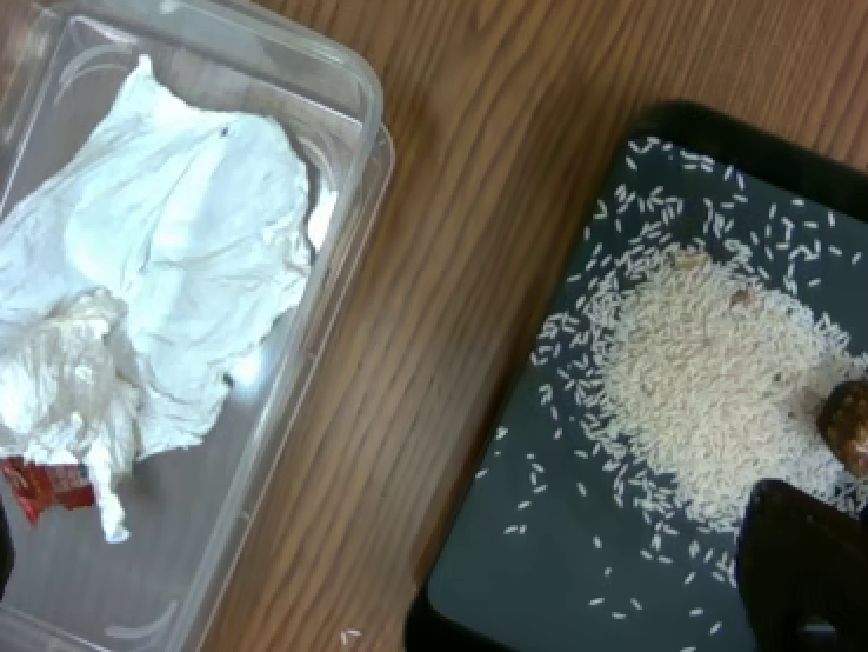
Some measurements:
Aligning with the black tray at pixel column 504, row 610. Lateral correction? Vertical correction in inches? No need to be exact. Digits only. Use signs: + is right and up.
[2, -10]
Advance the TCP 4 in along its approach direction: would it remain short of the black tray?
yes
